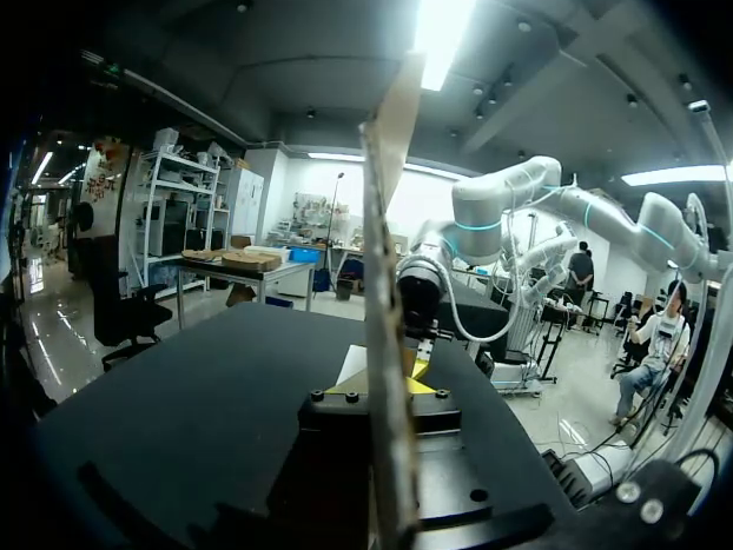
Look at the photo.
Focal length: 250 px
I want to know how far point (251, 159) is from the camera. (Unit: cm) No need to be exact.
393 cm
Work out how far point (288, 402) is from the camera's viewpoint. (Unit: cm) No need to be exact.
33 cm
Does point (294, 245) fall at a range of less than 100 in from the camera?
no
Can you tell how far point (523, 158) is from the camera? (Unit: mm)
3909 mm
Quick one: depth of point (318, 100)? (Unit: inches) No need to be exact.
134 in
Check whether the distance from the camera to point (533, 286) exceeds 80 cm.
yes
